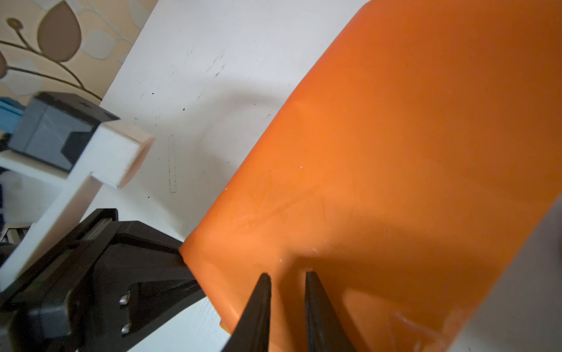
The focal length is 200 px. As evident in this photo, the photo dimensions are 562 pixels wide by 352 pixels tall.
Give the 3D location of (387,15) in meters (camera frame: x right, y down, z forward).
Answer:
(0.060, -0.088, 0.118)

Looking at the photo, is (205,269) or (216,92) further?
(216,92)

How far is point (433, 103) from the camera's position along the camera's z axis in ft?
0.323

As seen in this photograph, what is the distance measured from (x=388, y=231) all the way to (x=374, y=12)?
0.122 metres

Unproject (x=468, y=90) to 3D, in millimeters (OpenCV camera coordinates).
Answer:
(88, -37, 96)

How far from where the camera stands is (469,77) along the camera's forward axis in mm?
98

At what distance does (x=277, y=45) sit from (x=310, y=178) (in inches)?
8.76

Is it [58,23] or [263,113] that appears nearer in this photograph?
[263,113]

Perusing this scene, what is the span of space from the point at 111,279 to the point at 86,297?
1.1 centimetres

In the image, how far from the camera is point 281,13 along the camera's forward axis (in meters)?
0.276

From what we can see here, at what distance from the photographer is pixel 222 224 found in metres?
0.125

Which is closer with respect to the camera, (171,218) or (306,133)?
(306,133)

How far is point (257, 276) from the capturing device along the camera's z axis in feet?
0.353

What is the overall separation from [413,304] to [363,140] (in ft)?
0.239

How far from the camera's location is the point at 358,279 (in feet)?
0.301

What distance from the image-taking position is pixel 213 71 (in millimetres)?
301

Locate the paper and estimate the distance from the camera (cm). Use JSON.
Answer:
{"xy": [395, 152], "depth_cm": 9.8}

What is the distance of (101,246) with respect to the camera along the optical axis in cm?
12.8
